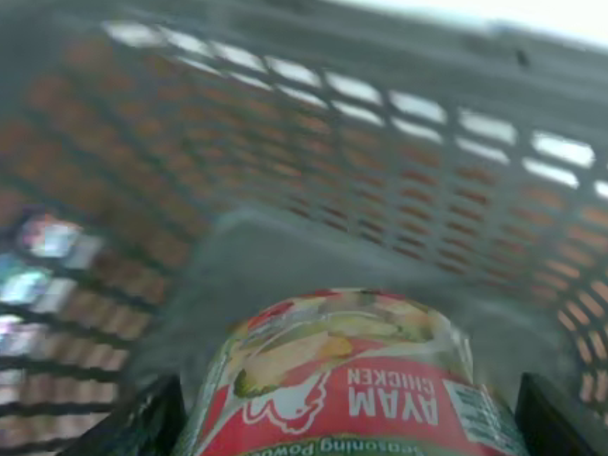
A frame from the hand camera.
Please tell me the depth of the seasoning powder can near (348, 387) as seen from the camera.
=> Looks like 6.7cm.
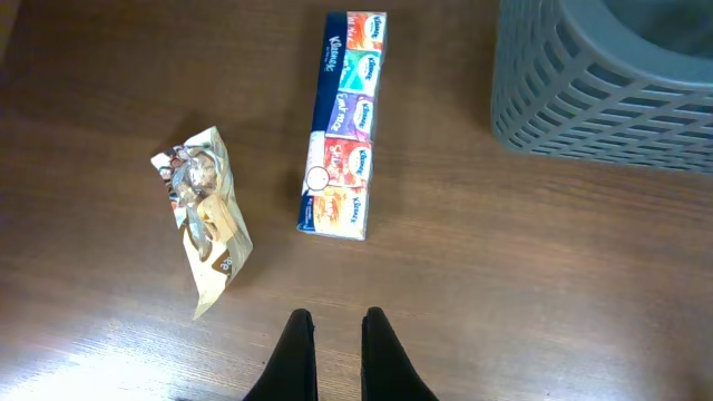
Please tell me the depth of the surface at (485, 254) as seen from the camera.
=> Looks like 43.7cm.
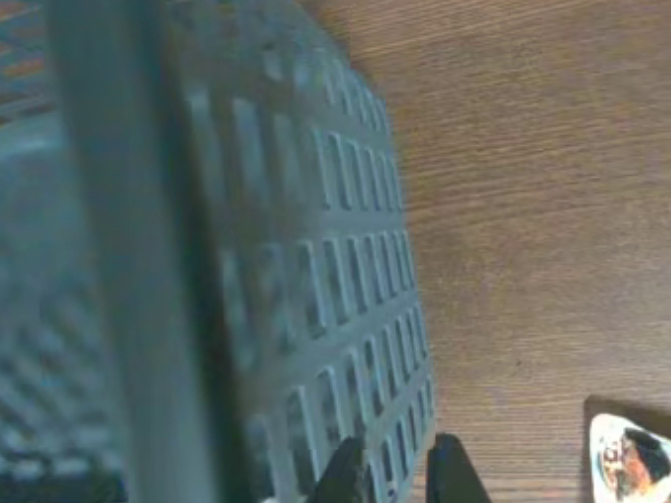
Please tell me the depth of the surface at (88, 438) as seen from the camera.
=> Looks like 42.2cm.
